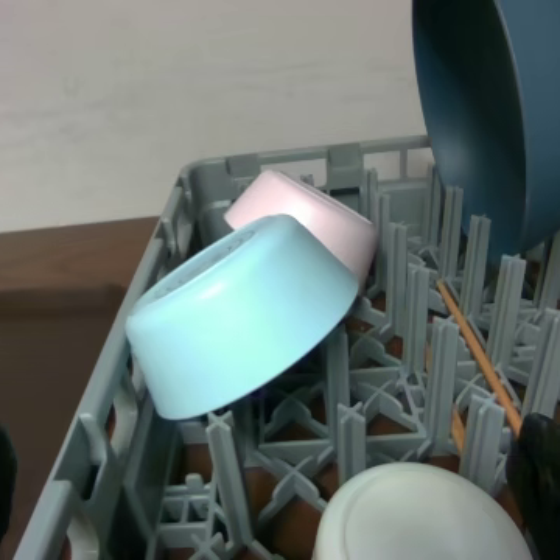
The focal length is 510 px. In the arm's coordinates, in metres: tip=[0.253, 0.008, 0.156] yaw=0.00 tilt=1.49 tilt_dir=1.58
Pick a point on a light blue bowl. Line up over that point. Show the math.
Light blue bowl: pixel (243, 310)
Going straight down, the gripper lands: below the picture
Error right in the picture ≈ -0.010 m
Error up in the picture ≈ 0.107 m
Picture right, in the arm's axes = (cos(yaw), sin(yaw)) = (cos(0.00), sin(0.00)) = (1.000, 0.000)
Picture up, in the arm's axes = (-sin(yaw), cos(yaw)) = (0.000, 1.000)
Move = error right · picture right + error up · picture up = -0.010 · (1.000, 0.000) + 0.107 · (0.000, 1.000) = (-0.010, 0.107) m
Goal = tip + move = (0.253, 0.008) + (-0.010, 0.107) = (0.243, 0.115) m
Length of the move = √((-0.010)² + 0.107²) = 0.107 m
Lined up to begin with (within 0.02 m)? 0.107 ≥ 0.02, so no
